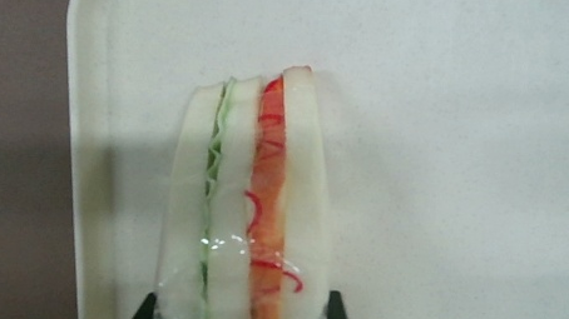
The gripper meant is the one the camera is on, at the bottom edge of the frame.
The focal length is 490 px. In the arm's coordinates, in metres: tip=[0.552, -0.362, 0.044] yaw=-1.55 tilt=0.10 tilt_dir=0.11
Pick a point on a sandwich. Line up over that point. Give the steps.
Sandwich: at (245, 265)
Going straight down, the gripper lands at: (275, 314)
Error right in the picture ≈ -0.005 m
Error up in the picture ≈ 0.024 m
Picture right, in the arm's axes = (cos(yaw), sin(yaw)) = (cos(-1.55), sin(-1.55)) = (0.021, -1.000)
Picture up, in the arm's axes = (-sin(yaw), cos(yaw)) = (1.000, 0.021)
Move = error right × picture right + error up × picture up = -0.005 × (0.021, -1.000) + 0.024 × (1.000, 0.021) = (0.024, 0.006) m
New position = tip + move = (0.552, -0.362) + (0.024, 0.006) = (0.576, -0.356) m
Distance to move = √(0.024² + 0.006²) = 0.025 m
Lined up before moving (within 0.02 m)? 0.025 ≥ 0.02, so no
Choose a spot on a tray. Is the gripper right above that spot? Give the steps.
Tray: at (509, 129)
Going straight down, the gripper lands at: (275, 314)
Error right in the picture ≈ 0.093 m
Error up in the picture ≈ 0.061 m
Picture right, in the arm's axes = (cos(yaw), sin(yaw)) = (cos(-1.55), sin(-1.55)) = (0.021, -1.000)
Picture up, in the arm's axes = (-sin(yaw), cos(yaw)) = (1.000, 0.021)
Move = error right × picture right + error up × picture up = 0.093 × (0.021, -1.000) + 0.061 × (1.000, 0.021) = (0.063, -0.092) m
New position = tip + move = (0.552, -0.362) + (0.063, -0.092) = (0.615, -0.454) m
Distance to move = √(0.063² + (-0.092)²) = 0.112 m
Lined up (within 0.02 m)? 0.112 ≥ 0.02, so no
